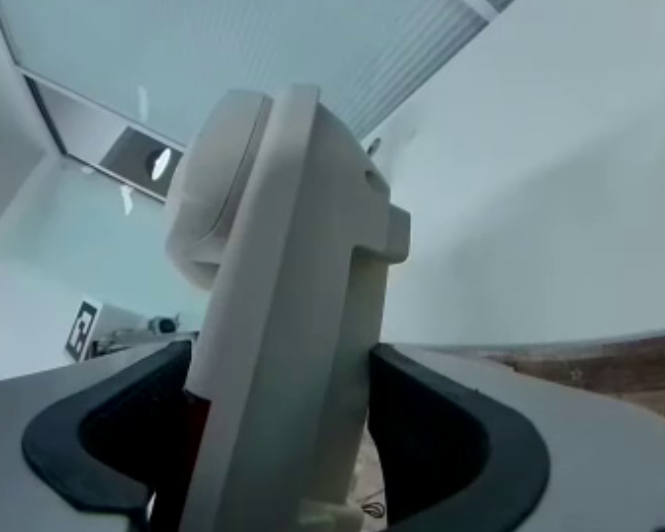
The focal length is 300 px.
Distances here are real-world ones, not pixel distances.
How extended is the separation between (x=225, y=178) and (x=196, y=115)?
1012 millimetres

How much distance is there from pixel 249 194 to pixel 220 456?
0.07 metres

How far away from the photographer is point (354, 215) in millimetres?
103

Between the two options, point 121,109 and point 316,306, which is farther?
point 121,109

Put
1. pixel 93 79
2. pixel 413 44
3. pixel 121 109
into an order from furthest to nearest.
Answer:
pixel 121 109 > pixel 93 79 > pixel 413 44

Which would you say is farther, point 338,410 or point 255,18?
point 255,18

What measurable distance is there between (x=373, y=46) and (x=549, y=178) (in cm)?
49.9

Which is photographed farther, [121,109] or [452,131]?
[121,109]

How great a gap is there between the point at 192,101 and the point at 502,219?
937 millimetres

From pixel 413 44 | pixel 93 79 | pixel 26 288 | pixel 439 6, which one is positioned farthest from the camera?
pixel 26 288

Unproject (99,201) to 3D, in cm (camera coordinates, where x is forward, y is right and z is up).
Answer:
(150.5, -146.7, 34.8)

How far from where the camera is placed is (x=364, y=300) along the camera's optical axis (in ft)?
0.37

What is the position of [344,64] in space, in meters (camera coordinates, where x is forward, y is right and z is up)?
(0.616, 0.045, 0.481)

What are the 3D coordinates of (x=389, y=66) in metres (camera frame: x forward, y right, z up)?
(0.604, 0.152, 0.460)

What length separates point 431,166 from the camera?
0.50 m

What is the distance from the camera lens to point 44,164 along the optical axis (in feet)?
4.34

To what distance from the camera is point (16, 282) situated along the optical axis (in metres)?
1.21

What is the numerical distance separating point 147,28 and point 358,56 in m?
0.60

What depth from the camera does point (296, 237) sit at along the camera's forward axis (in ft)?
0.28

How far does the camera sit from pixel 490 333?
0.31m

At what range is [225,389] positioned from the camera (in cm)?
7.6

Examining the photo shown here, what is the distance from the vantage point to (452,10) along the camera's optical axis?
0.46 meters

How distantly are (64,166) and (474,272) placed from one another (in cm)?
225.8
